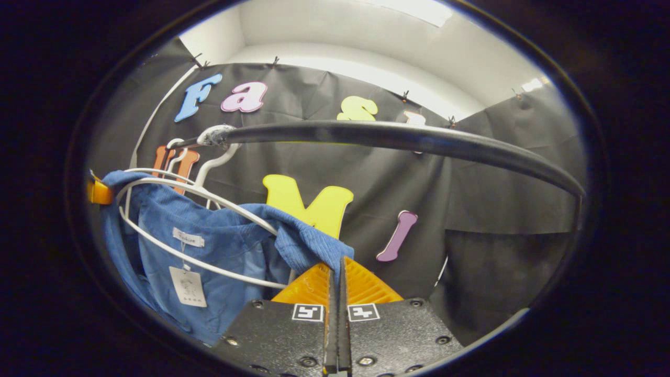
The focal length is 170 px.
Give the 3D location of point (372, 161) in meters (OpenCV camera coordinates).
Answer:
(0.151, -0.150, 0.688)

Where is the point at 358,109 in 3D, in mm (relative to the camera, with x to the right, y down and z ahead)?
(106, -447, 705)

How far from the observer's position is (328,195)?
2.019 feet

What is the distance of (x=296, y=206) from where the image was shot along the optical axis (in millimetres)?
576

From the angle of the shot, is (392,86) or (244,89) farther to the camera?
(392,86)

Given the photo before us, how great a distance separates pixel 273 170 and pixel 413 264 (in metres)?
0.78

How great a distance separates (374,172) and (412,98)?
0.71 m

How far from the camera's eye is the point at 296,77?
0.65 metres

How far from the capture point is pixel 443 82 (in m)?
0.97

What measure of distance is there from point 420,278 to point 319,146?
34.79 inches

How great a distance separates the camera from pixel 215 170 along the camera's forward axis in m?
0.51

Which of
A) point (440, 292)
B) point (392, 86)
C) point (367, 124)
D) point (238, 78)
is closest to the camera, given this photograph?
point (367, 124)

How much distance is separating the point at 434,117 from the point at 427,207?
0.69 meters

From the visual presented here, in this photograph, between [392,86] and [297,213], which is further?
[392,86]

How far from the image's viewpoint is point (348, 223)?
0.63 m

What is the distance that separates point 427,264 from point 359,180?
0.63 m

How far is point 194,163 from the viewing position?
1.470 feet

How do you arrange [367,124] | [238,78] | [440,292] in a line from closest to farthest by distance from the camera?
[367,124], [238,78], [440,292]

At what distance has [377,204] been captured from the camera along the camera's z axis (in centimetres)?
67.2

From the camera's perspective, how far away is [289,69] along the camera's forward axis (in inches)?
25.66

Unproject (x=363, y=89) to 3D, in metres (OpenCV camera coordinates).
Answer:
(0.143, -0.629, 0.747)

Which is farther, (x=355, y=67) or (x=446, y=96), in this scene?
(x=446, y=96)

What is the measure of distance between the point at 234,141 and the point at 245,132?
1.9 centimetres
